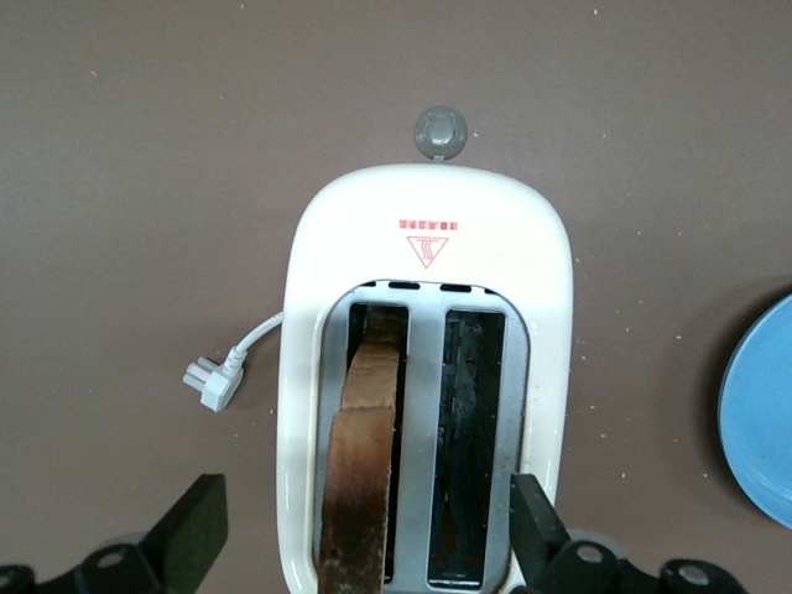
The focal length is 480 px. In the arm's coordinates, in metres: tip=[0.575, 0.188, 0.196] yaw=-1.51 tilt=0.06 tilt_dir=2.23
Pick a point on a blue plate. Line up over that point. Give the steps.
Blue plate: at (755, 415)
Where the gripper would land: (370, 483)
Error right in the picture ≈ 0.266 m
Error up in the picture ≈ -0.052 m, ignoring height (the point only appears above the landing spot because of the viewpoint)
Picture right, in the arm's axes = (cos(yaw), sin(yaw)) = (cos(-1.51), sin(-1.51)) = (0.061, -0.998)
Picture up, in the arm's axes = (-sin(yaw), cos(yaw)) = (0.998, 0.061)
Move = error right · picture right + error up · picture up = 0.266 · (0.061, -0.998) + (-0.052) · (0.998, 0.061) = (-0.036, -0.269) m
Goal = tip + move = (0.575, 0.188) + (-0.036, -0.269) = (0.539, -0.081) m
Distance to move = √((-0.036)² + (-0.269)²) = 0.271 m
Already lined up (within 0.02 m)? 0.271 ≥ 0.02, so no
